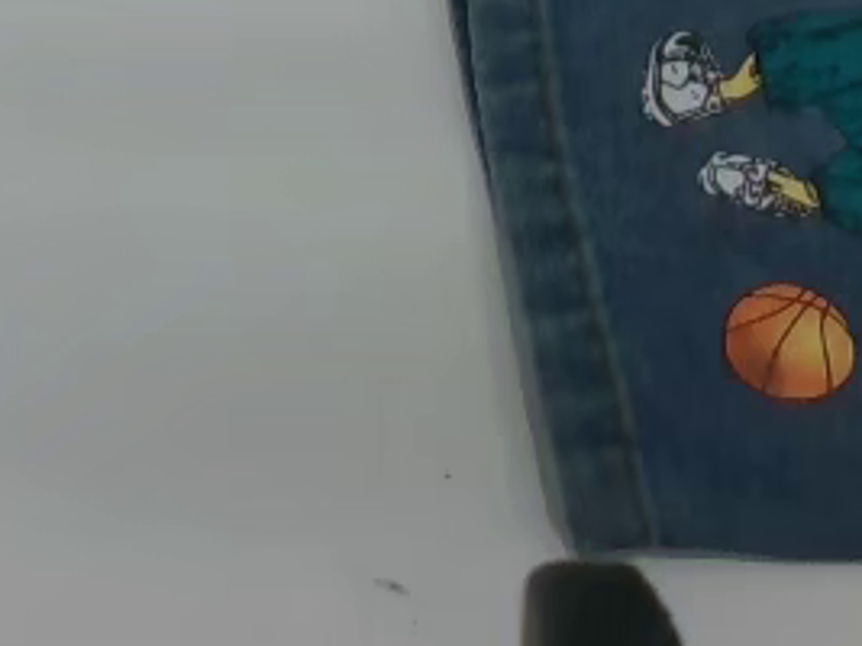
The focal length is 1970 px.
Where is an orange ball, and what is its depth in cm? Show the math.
Location: (786, 334)
Endpoints: (724, 342), (850, 342)
Size in pixels = 850 - 724 = 126 px
Physical size ≈ 2.6 cm
Depth = focal length × physical size / size in pixels = 1970 × 2.6 / 126 = 40.7 cm
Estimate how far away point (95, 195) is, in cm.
45.8
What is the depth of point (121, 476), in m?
0.421
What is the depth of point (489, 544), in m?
0.403
